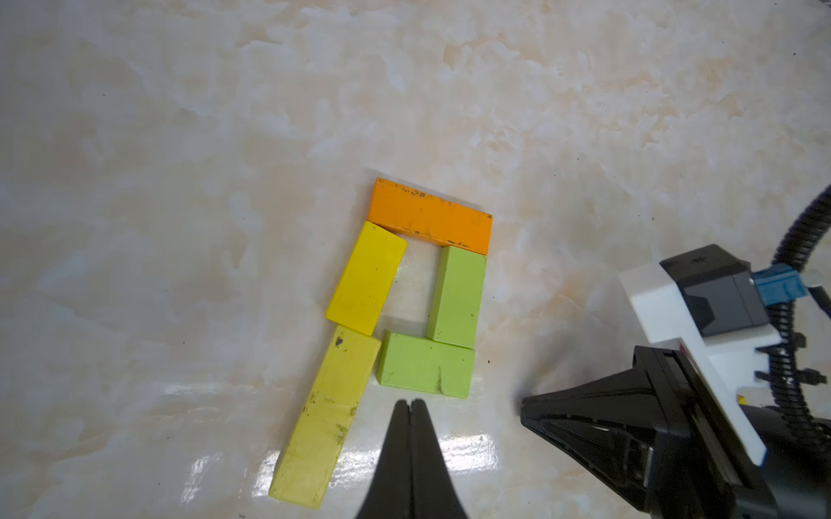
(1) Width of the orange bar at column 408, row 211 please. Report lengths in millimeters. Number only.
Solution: 29
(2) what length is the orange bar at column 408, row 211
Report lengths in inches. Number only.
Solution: 3.3
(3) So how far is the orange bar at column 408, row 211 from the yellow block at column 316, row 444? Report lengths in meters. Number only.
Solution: 0.137
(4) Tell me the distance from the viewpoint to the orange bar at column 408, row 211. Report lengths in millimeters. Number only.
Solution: 190
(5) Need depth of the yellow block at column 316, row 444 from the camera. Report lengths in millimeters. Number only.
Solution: 161
